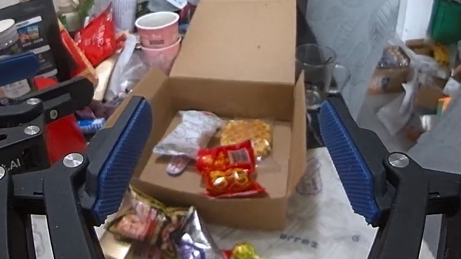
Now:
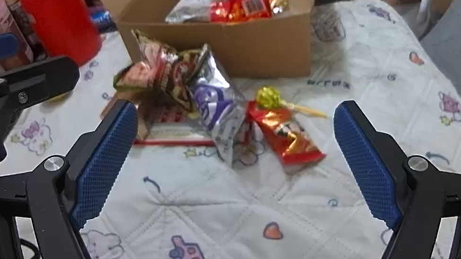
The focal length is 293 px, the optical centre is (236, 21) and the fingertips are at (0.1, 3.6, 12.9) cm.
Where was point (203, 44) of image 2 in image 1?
[189, 206]
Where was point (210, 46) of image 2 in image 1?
[195, 208]
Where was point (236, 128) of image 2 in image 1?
out of view
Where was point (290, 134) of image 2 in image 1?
out of view
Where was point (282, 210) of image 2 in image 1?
out of view
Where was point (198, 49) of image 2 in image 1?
[185, 210]
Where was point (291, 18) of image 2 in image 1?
[272, 199]
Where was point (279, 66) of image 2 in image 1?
[257, 223]
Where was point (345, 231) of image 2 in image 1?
out of view
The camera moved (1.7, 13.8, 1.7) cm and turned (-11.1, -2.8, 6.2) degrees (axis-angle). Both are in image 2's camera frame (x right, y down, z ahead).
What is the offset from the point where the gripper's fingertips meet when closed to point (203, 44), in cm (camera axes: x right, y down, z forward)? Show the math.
Same point in image 1: (189, 206)
Lens distortion: too large to triangulate
Depth: about 32.4 cm
Right of the camera = (x - centre x) * depth / focal length = (203 - 236) * 32.4 / 293 = -3.6 cm
Down from the camera = (y - centre y) * depth / focal length = (44 - 21) * 32.4 / 293 = 2.5 cm
From the fingertips = (right, down, depth) - fingertips = (-3.6, 2.5, 32.4) - (0.1, 3.6, 12.9) = (-3.7, -1.1, 19.5) cm
Between the fingers? no
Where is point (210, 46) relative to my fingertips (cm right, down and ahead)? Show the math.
Same point in image 1: (195, 208)
Lens distortion: too large to triangulate
Depth: about 31.9 cm
Right of the camera = (x - centre x) * depth / focal length = (210 - 236) * 31.9 / 293 = -2.8 cm
Down from the camera = (y - centre y) * depth / focal length = (46 - 21) * 31.9 / 293 = 2.7 cm
From the fingertips = (right, down, depth) - fingertips = (-2.8, 2.7, 31.9) - (0.1, 3.6, 12.9) = (-2.9, -0.9, 19.0) cm
Between the fingers? no
